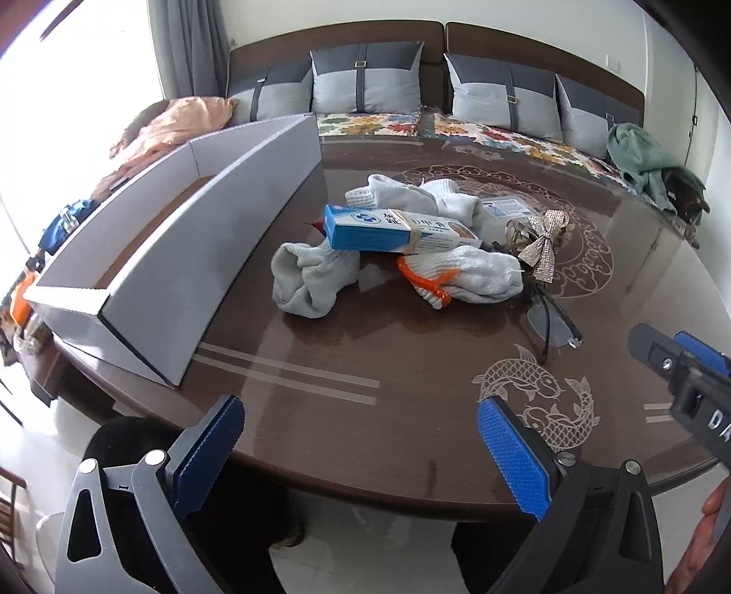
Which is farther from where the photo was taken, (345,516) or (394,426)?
(345,516)

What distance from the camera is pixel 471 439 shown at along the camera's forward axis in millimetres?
166

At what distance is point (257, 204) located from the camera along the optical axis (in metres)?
0.305

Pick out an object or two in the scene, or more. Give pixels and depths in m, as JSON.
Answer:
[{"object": "white cardboard box", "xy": [219, 246], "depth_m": 0.248}, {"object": "toothpaste box", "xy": [392, 228], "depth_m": 0.214}]

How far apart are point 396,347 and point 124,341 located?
20.4 cm

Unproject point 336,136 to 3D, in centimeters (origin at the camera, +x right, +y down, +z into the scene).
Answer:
(-5.5, -46.1, 61.2)

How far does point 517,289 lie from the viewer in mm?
206

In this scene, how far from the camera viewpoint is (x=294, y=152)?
1.231ft

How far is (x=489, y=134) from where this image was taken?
2.782 ft

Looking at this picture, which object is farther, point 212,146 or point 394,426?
point 212,146

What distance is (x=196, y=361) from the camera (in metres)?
0.221

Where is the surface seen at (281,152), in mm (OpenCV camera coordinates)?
(-107, -231, 336)

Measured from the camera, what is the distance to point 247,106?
3.624 ft

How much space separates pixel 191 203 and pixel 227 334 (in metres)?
0.123

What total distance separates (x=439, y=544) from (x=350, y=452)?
2.493ft

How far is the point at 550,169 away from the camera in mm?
471

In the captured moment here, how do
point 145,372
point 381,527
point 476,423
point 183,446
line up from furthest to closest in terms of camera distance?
point 381,527, point 145,372, point 476,423, point 183,446

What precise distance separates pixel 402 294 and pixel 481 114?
4.106 feet
